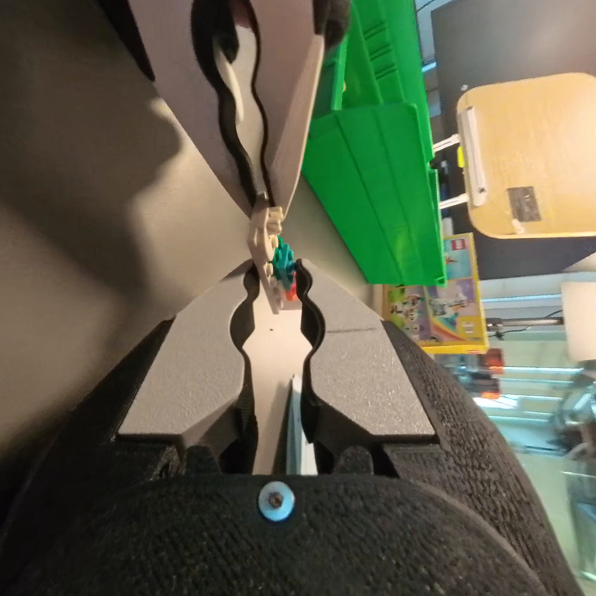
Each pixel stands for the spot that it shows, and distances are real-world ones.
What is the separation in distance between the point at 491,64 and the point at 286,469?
163.7cm

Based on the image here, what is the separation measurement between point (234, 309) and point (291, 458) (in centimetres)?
14.5

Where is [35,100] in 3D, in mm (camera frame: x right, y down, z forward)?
(-89, -67, 95)

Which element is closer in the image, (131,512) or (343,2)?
(131,512)

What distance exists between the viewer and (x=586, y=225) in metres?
0.517

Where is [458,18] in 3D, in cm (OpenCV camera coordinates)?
(57.8, -102.6, 113.6)

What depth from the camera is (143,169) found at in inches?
5.17

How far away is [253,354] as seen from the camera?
0.638 ft

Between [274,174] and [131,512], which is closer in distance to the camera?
[131,512]

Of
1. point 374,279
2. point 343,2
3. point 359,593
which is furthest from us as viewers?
point 374,279

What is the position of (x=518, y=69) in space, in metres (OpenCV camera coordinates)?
(0.851, -0.894, 1.232)

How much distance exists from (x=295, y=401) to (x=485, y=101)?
715mm

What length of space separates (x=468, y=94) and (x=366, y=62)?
0.400 m

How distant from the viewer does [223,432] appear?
7.0 centimetres

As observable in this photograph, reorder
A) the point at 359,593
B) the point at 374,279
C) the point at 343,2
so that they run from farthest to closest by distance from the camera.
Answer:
the point at 374,279 → the point at 343,2 → the point at 359,593

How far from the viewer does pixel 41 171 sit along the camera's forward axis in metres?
0.096

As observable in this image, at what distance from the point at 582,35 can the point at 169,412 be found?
1752 millimetres

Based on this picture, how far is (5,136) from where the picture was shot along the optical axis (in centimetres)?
8.8

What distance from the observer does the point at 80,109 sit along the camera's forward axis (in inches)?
4.28

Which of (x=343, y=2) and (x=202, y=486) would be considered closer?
(x=202, y=486)

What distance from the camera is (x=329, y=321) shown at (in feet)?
0.317

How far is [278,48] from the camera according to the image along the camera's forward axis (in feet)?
0.326

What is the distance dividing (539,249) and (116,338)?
2.469m
